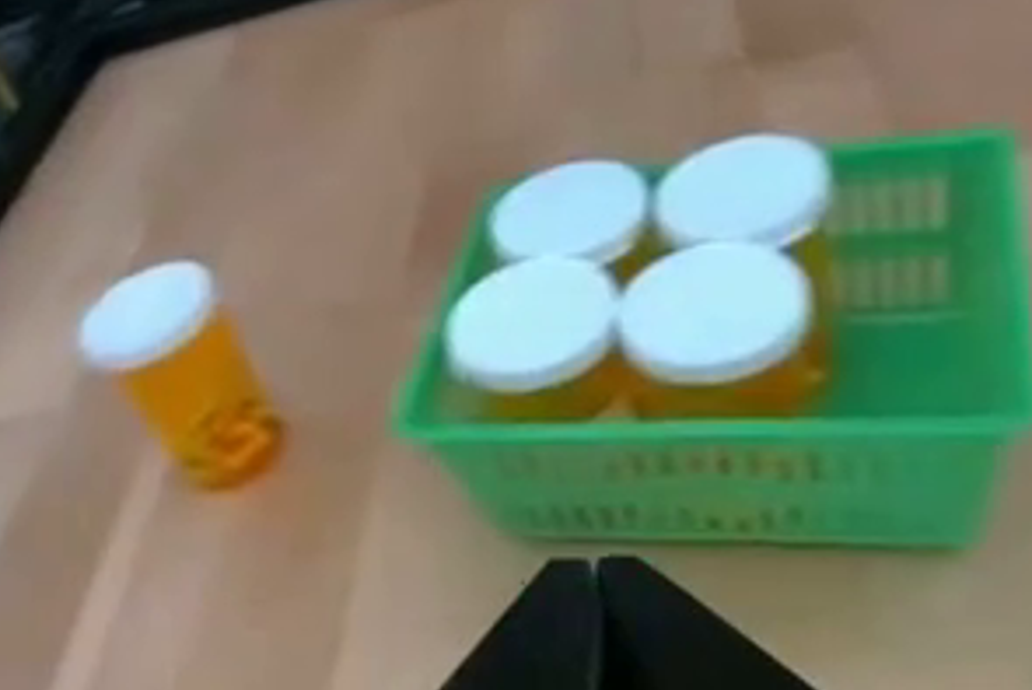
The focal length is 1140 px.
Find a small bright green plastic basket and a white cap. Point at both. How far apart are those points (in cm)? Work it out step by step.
Small bright green plastic basket: at (865, 474), depth ≈ 26.0 cm
White cap: at (715, 309), depth ≈ 27.1 cm
Offset across the image ≈ 5.0 cm
Depth offset = 27.1 - 26.0 = 1.1 cm
Straight-line distance = √(offset across the image² + depth offset²) = √(5.0² + 1.1²) = 5.1 cm
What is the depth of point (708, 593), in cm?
29.5
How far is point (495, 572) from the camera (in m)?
0.322
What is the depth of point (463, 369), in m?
0.285
